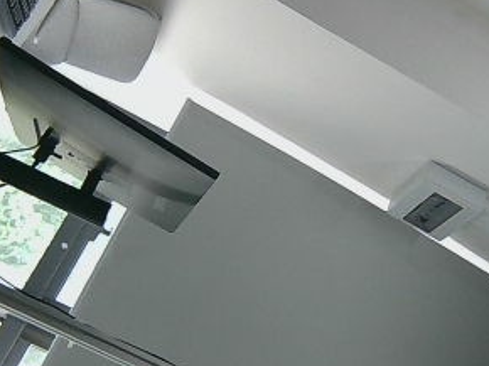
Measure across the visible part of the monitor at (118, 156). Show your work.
Real span ~ 31.2 cm
Endpoints: (0, 85), (196, 203)
Apparent span = sqrt((196 - 0)**2 + (203 - 85)**2) = 229 px
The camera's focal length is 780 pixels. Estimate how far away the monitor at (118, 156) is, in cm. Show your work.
Depth = focal length * real span / apparent span = 780 * 31.2 / 229 = 106.3 cm
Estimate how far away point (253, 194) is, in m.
2.887
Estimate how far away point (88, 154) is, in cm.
117.1
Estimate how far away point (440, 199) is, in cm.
270.4
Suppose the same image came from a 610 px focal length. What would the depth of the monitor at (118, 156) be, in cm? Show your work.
Depth = focal length * real span / apparent span = 610 * 31.2 / 229 = 83.1 cm
